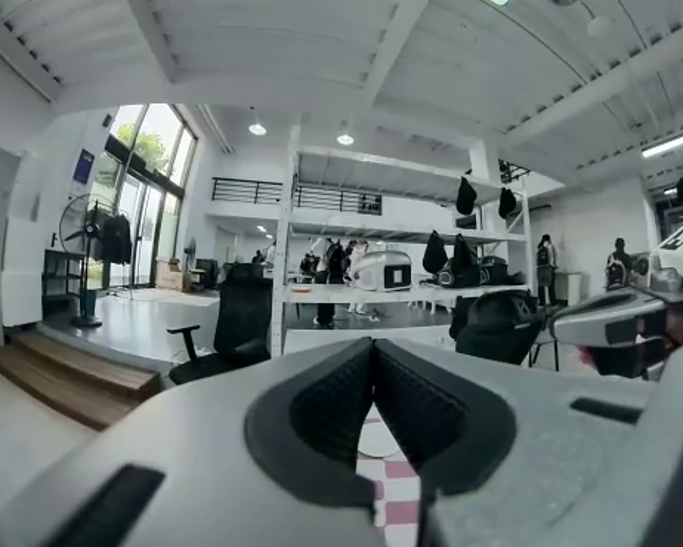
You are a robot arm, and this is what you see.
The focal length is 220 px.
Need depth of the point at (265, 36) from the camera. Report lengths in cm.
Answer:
The camera is 108.1 cm from the point at (265, 36).
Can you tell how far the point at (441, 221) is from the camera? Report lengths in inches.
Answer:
That's 190.4 in.
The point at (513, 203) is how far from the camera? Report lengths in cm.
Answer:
Its depth is about 136.2 cm.
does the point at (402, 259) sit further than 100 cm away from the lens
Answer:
Yes.
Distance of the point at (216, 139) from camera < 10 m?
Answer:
Yes.
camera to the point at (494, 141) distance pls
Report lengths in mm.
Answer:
About 2004 mm from the camera.
